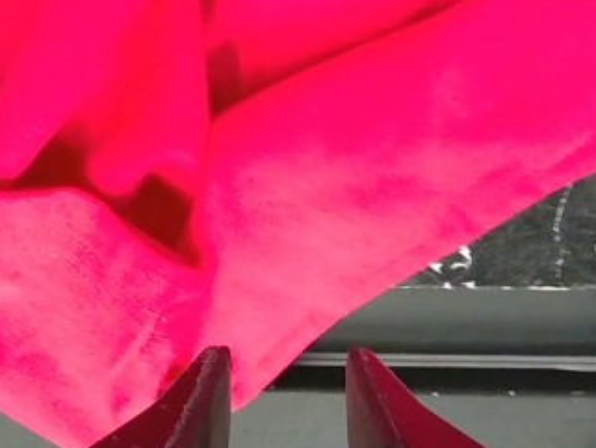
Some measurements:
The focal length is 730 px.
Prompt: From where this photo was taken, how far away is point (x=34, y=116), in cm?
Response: I'd say 16.9 cm.

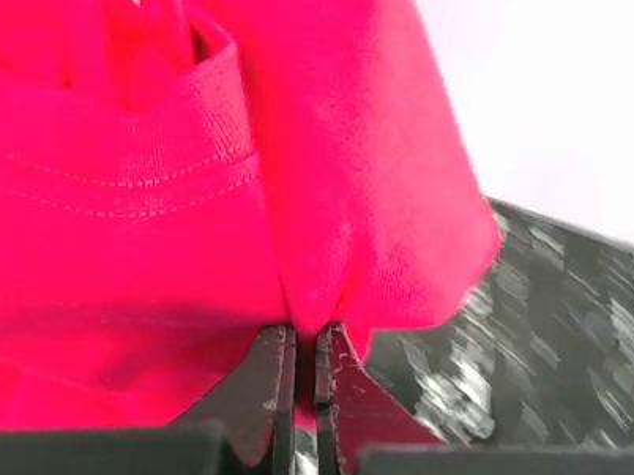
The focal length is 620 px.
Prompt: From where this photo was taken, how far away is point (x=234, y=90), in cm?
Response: I'd say 12.5 cm.

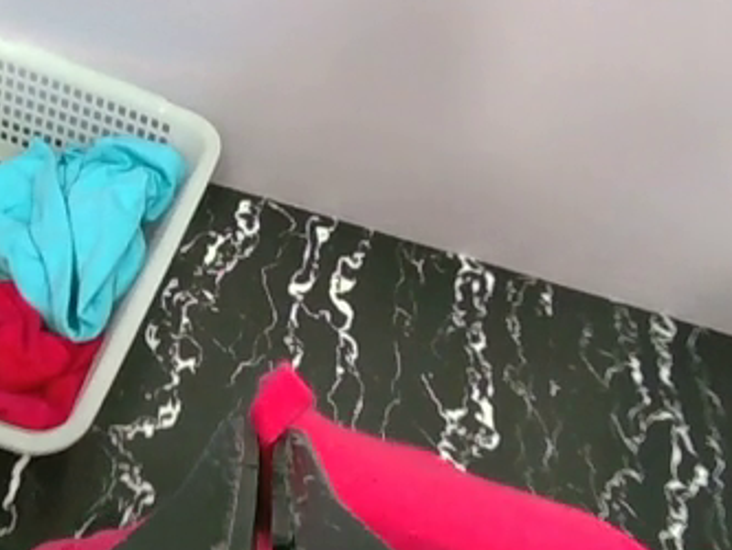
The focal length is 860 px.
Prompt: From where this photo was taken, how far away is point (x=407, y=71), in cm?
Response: I'd say 72.5 cm.

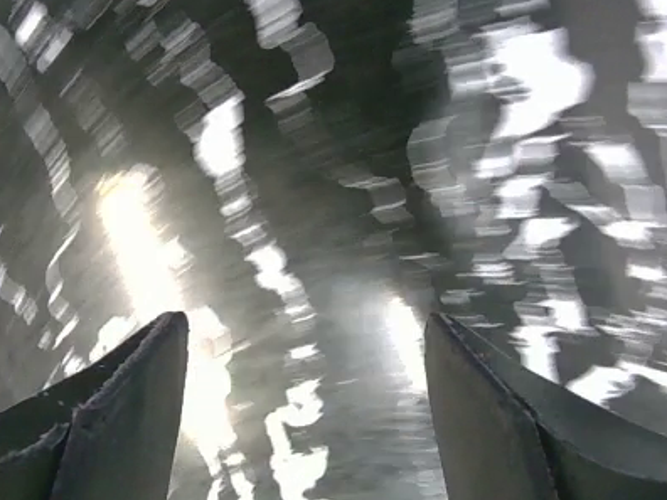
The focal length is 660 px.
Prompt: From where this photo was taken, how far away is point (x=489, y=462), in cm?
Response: I'd say 9.9 cm.

